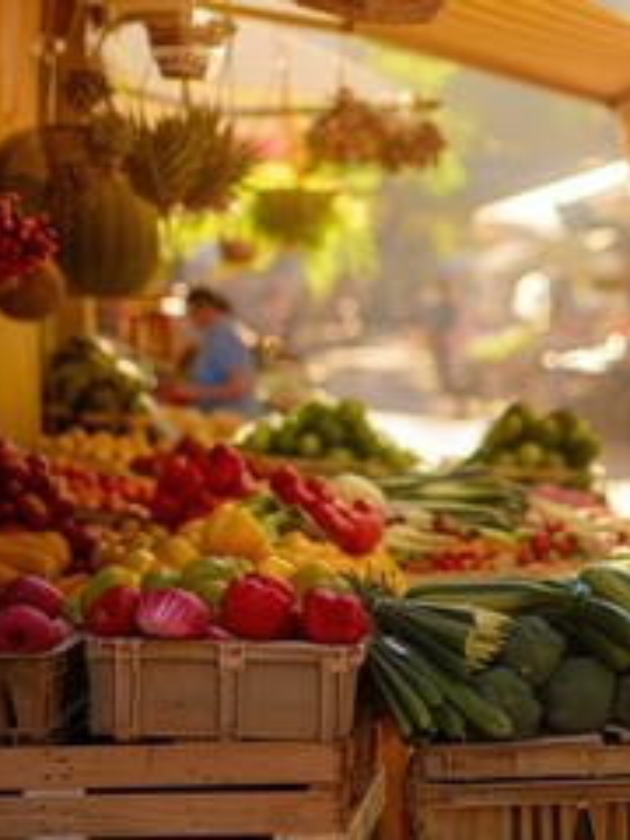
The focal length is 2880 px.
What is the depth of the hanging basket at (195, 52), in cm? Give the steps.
Opposite edges: (145, 28), (235, 28)
Actual size ≈ 29.8 cm
Size in pixels = 235 − 145 = 90 px
Distance from the camera = focal length × actual size / size in pixels = 2880 × 29.8 / 90 = 953.6 cm
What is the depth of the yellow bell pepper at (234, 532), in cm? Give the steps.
Opposite edges: (198, 539), (270, 539)
Actual size ≈ 20.7 cm
Size in pixels = 270 − 198 = 72 px
Distance from the camera = focal length × actual size / size in pixels = 2880 × 20.7 / 72 = 828.0 cm
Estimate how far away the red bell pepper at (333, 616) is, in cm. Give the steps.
Opposite edges: (296, 618), (370, 619)
Actual size ≈ 17.2 cm
Size in pixels = √((370 − 296)² + (619 − 618)²) = 74 px
Distance from the camera = focal length × actual size / size in pixels = 2880 × 17.2 / 74 = 669.4 cm
